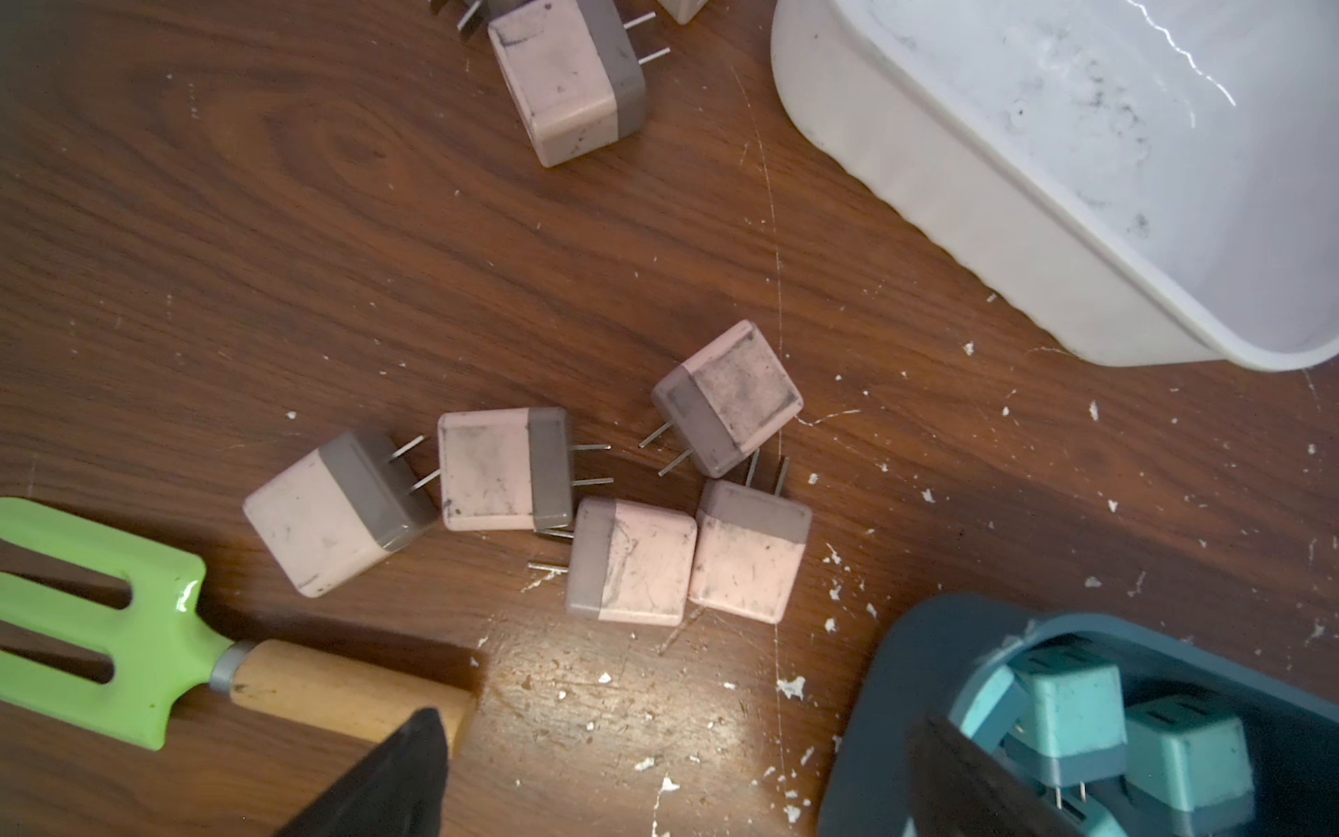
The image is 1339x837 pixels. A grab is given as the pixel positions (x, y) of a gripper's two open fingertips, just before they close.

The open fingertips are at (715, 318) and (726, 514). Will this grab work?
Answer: No

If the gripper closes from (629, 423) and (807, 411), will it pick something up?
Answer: Yes

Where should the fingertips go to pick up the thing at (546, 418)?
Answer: [[630, 460], [642, 639]]

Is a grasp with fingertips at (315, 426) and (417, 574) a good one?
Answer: Yes

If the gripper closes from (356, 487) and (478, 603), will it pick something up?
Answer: No

